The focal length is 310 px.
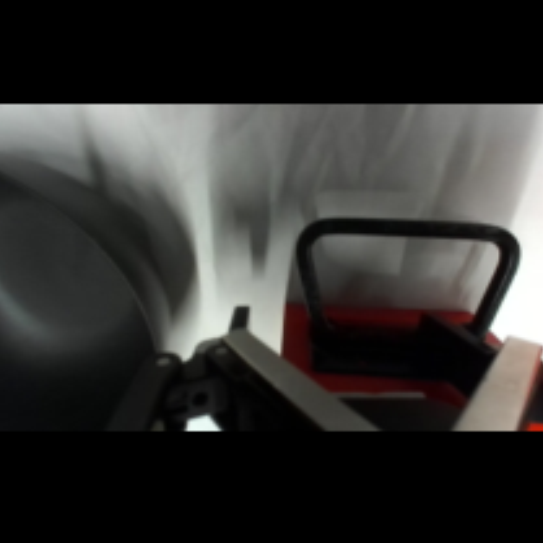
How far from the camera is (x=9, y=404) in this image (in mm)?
197

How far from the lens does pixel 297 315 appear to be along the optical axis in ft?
0.56

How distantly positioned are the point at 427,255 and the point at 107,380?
0.707ft

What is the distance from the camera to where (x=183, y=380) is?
0.10m

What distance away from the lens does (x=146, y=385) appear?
0.297 ft

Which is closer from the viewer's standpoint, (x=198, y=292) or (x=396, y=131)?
(x=396, y=131)

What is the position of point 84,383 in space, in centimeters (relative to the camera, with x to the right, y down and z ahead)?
(-12.6, 7.5, 21.2)

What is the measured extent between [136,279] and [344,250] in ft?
0.36

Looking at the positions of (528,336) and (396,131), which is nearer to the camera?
(396,131)

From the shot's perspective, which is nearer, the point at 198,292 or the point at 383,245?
the point at 383,245

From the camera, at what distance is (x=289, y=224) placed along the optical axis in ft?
0.58

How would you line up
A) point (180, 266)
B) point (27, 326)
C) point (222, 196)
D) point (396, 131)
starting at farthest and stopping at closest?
point (27, 326)
point (180, 266)
point (222, 196)
point (396, 131)

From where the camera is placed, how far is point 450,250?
177 millimetres

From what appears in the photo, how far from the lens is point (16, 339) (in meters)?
0.21

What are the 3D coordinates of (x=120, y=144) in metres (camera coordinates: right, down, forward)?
(-0.079, -0.067, 0.164)

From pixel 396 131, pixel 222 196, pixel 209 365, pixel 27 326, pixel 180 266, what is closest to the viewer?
pixel 209 365

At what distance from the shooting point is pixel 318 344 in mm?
146

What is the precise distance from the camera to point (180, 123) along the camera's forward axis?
158mm

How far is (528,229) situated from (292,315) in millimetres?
135

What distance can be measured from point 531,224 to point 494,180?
3.4 cm

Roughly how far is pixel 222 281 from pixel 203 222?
39 mm

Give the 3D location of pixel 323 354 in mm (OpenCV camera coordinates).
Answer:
(23, 37, 141)

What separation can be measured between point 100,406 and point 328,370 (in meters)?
0.15
